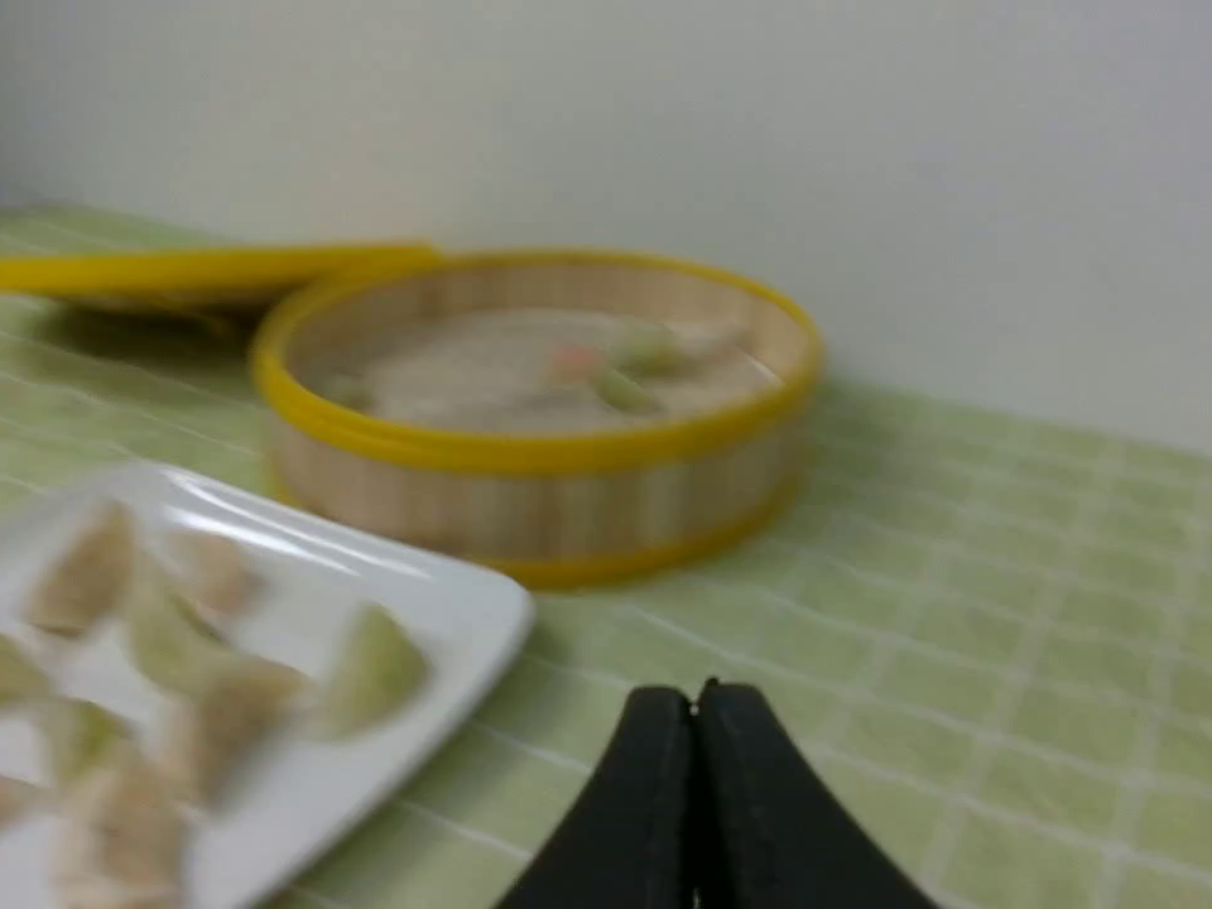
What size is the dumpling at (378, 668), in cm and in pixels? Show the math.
Real size: about 4.5 cm
Edges: (339, 738), (402, 628)
Size in pixels = sqrt((402 - 339)^2 + (738 - 628)^2) = 127 px
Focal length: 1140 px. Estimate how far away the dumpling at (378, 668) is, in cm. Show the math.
Distance = focal length * real size / size in pixels = 1140 * 4.5 / 127 = 40.4 cm
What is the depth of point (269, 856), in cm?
32.4
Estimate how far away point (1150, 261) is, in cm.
56.5
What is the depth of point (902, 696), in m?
0.413
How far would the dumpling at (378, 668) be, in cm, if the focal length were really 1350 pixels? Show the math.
Distance = focal length * real size / size in pixels = 1350 * 4.5 / 127 = 47.8 cm
